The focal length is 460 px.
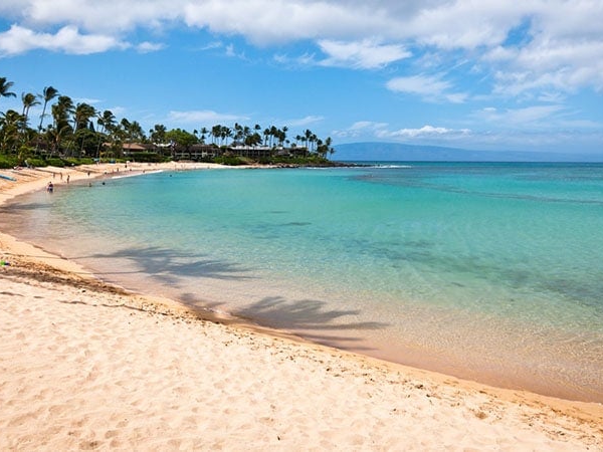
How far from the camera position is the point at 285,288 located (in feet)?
41.8

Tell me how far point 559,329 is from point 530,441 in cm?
552

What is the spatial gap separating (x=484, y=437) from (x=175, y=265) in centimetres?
1185

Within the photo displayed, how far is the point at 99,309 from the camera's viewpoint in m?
9.06

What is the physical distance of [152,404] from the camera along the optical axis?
5.19 metres

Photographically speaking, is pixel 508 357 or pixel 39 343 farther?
pixel 508 357

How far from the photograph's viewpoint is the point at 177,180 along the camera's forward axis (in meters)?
70.5

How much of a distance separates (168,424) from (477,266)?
516 inches

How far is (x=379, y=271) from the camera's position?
1467 centimetres

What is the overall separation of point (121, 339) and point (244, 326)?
284 cm

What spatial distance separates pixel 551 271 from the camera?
15164mm

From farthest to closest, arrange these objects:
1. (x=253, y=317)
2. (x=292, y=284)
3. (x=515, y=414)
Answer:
(x=292, y=284) > (x=253, y=317) > (x=515, y=414)

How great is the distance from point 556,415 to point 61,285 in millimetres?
10207

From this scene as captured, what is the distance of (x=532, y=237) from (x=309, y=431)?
67.0 feet

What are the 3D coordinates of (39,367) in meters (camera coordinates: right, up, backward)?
(-3.22, -1.74, -5.77)

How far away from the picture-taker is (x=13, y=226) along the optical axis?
21960 mm

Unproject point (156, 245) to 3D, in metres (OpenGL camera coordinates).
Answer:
(-5.78, -0.78, -18.59)

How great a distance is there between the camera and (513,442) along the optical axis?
5.06m

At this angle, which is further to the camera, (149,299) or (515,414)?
(149,299)

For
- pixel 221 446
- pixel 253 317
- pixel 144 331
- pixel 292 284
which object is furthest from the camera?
pixel 292 284

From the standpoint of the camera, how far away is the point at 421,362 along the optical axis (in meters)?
8.16

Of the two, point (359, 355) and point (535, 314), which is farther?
point (535, 314)

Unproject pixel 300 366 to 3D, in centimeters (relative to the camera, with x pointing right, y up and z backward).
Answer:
(-1, -214, -708)
